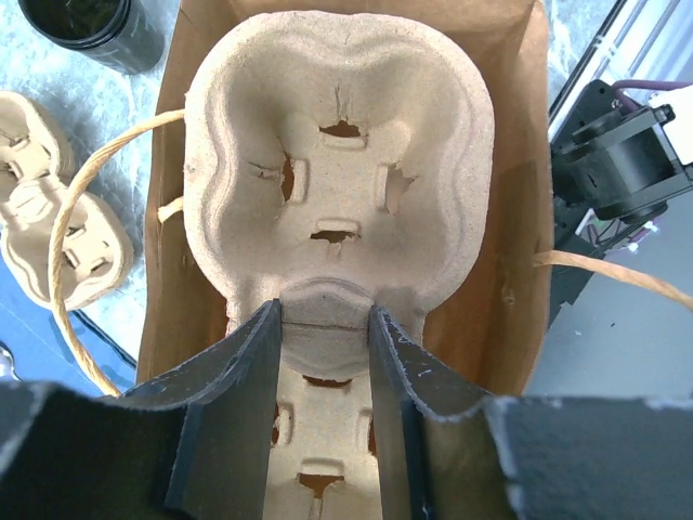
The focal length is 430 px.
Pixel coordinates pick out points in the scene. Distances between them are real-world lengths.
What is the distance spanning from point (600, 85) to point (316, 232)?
1.401ft

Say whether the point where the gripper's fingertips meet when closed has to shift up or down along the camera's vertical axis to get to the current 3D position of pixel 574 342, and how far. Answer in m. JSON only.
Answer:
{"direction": "down", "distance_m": 0.070}

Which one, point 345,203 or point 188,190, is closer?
point 188,190

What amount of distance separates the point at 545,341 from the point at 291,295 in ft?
1.326

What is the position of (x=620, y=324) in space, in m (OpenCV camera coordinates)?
(0.302, 0.068, 0.459)

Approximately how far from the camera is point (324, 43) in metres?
0.125

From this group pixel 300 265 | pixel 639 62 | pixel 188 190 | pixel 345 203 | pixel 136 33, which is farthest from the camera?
pixel 639 62

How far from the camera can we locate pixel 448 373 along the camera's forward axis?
8.7 cm

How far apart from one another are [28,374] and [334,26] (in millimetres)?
522

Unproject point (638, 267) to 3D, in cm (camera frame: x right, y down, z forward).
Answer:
(31.9, 0.5, 45.7)

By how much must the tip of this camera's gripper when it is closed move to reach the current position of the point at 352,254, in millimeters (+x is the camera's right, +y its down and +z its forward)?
(9, -21, 9)

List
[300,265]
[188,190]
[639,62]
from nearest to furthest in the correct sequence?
[188,190] < [300,265] < [639,62]

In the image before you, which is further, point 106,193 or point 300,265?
point 106,193

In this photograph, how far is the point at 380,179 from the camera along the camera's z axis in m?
0.170

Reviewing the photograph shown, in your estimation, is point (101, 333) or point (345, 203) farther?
point (101, 333)

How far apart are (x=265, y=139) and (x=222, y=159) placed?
0.026 meters

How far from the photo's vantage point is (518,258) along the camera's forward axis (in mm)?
167

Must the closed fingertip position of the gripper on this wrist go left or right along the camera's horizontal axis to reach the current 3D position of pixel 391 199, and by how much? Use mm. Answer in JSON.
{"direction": "right", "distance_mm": 25}

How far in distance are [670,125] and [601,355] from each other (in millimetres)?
263

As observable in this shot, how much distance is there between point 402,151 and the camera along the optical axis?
166 mm

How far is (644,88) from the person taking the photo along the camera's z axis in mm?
391

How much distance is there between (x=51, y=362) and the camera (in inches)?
18.19

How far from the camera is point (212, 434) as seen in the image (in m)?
0.063

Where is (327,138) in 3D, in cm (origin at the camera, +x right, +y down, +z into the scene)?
(-0.7, -4.9, 16.7)

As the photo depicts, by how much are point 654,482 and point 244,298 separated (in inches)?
4.98

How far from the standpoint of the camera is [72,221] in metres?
0.403

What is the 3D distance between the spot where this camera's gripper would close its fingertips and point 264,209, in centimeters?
4.6
